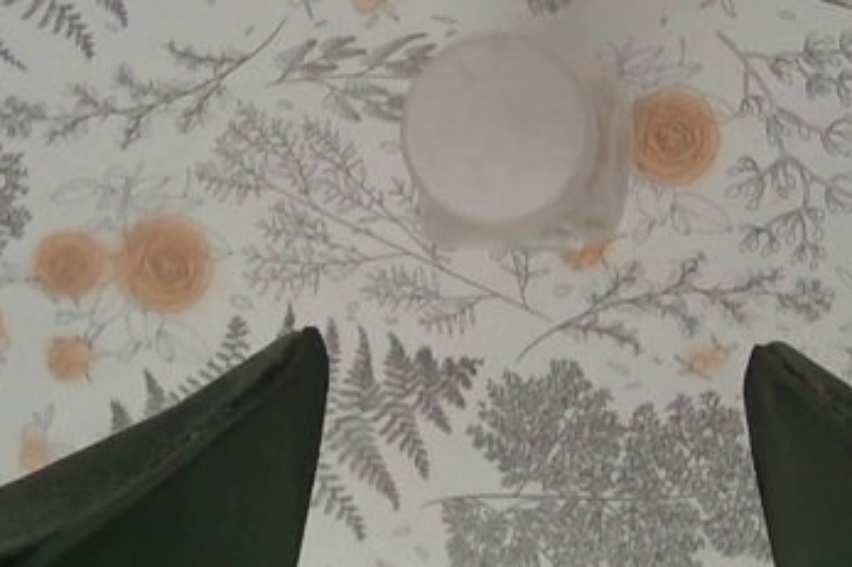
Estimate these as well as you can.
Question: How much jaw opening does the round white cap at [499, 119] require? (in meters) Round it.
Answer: 0.04 meters

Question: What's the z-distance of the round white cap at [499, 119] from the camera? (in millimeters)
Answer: 193 millimeters

